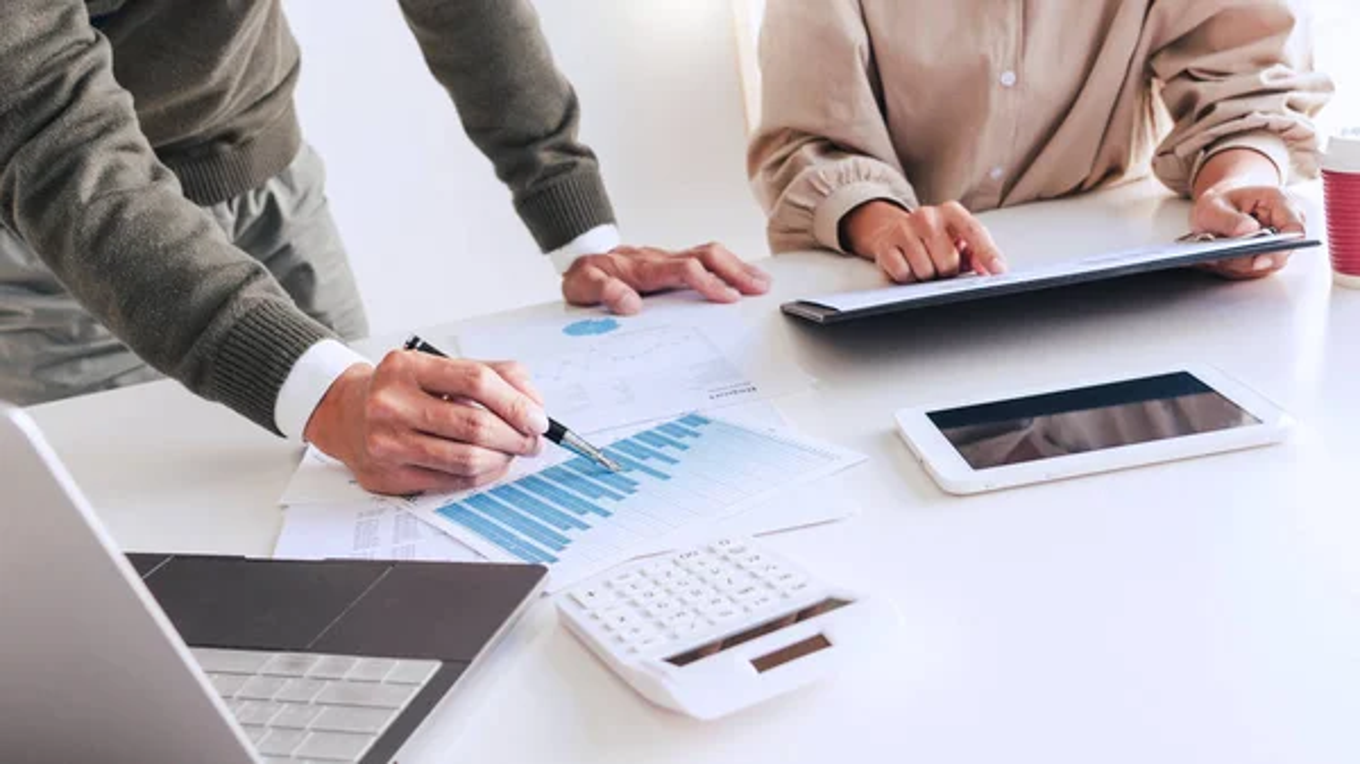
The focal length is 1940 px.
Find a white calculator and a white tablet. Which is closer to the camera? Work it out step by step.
White calculator: at (717, 626), depth ≈ 83.4 cm
White tablet: at (1089, 429), depth ≈ 96.7 cm
Comparison: 83.4 < 96.7
Answer: white calculator
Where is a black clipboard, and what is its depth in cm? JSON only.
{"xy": [1043, 275], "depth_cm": 108.1}
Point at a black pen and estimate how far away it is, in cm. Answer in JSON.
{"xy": [554, 425], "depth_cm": 103.8}
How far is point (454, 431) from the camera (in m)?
1.007
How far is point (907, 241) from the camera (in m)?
1.217
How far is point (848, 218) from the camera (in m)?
1.347
